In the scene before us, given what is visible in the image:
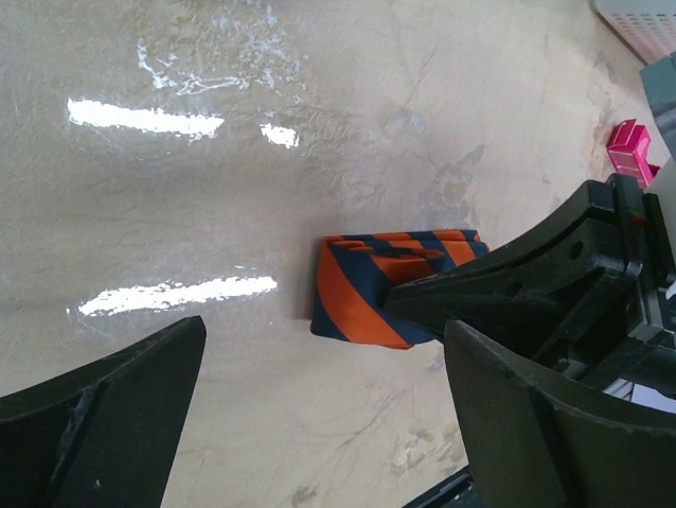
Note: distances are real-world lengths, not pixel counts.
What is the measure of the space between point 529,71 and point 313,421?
358 millimetres

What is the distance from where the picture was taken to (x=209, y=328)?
0.767 feet

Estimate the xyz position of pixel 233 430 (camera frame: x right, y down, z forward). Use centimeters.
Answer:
(-6.5, 11.0, 25.7)

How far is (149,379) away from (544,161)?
432 millimetres

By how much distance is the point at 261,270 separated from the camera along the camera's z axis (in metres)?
0.247

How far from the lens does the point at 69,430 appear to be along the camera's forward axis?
7.5cm

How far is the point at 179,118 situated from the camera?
203mm

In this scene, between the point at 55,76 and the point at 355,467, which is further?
the point at 355,467

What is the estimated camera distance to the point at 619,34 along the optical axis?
0.473 m

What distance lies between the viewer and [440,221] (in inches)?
13.35

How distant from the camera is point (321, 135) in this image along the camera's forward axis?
0.834ft

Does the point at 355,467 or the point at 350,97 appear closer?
the point at 350,97

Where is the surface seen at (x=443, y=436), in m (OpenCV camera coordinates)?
(0.106, 0.183, 0.409)

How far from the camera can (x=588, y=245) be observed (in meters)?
0.149

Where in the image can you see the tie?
[365,296]

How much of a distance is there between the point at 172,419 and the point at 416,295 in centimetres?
13.8

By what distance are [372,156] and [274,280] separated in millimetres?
107

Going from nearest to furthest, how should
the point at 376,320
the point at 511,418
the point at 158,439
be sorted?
the point at 511,418 → the point at 158,439 → the point at 376,320
